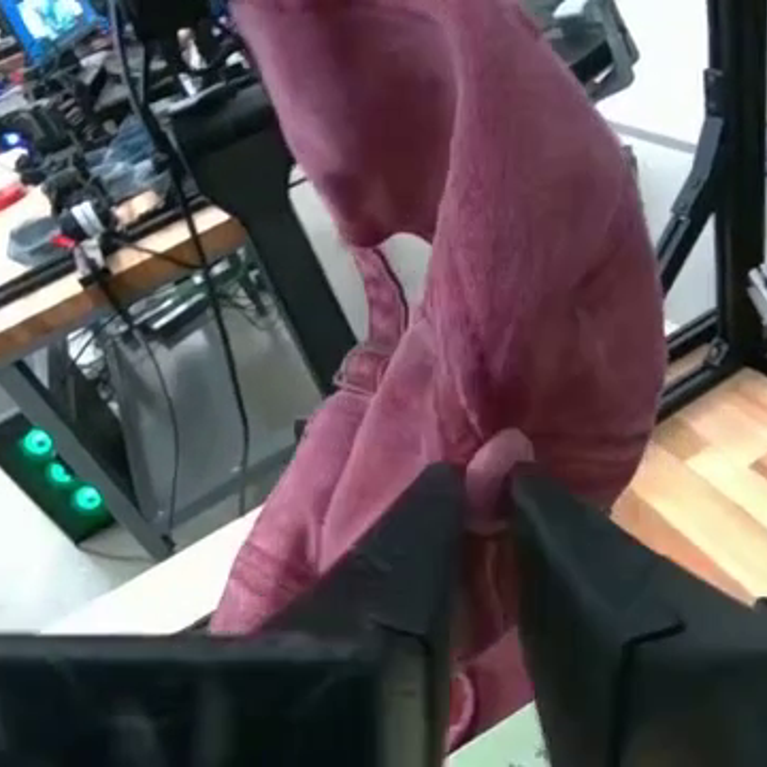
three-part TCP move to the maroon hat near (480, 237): 0.0 cm left; 4.0 cm up; 1.7 cm forward
